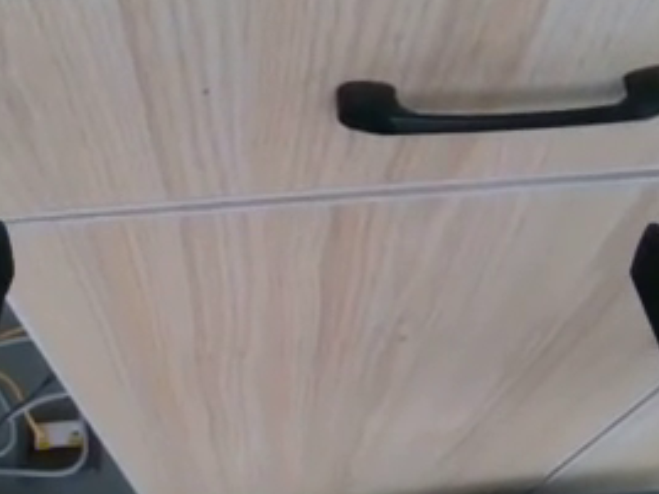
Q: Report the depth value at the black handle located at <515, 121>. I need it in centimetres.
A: roughly 30 centimetres
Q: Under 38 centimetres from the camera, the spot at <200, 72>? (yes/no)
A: yes
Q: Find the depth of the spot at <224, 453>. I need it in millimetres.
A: roughly 660 millimetres
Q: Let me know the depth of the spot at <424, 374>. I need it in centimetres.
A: roughly 55 centimetres
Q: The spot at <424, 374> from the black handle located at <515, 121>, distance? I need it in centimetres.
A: roughly 29 centimetres
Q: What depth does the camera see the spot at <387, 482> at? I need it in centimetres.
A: roughly 82 centimetres
